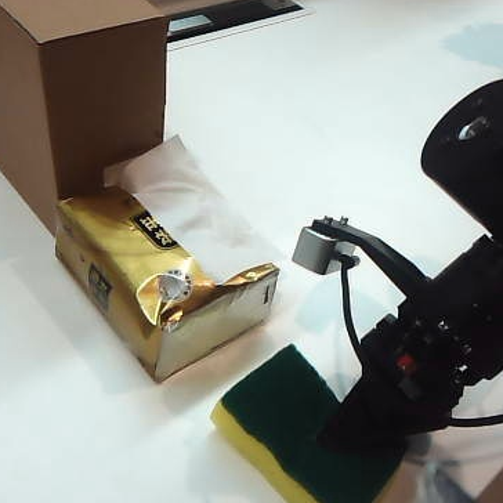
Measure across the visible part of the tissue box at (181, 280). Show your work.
Real size ≈ 13.6 cm
Edges: (108, 188), (227, 338)
Apparent size = √((227 - 108)² + (338 - 188)²) = 191 px
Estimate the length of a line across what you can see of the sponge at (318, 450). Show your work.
Real size ≈ 10.1 cm
Edges: (243, 380), (374, 502)
Apparent size = √((374 - 243)² + (502 - 380)²) = 179 px
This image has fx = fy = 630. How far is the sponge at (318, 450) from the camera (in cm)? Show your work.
Distance = focal length × real size / apparent size = 630 × 10.1 / 179 = 35.5 cm
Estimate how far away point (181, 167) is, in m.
0.477
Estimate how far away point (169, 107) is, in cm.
65.5
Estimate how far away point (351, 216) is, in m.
0.567
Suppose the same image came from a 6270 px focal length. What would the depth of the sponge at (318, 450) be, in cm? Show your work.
Distance = focal length × real size / apparent size = 6270 × 10.1 / 179 = 353.8 cm
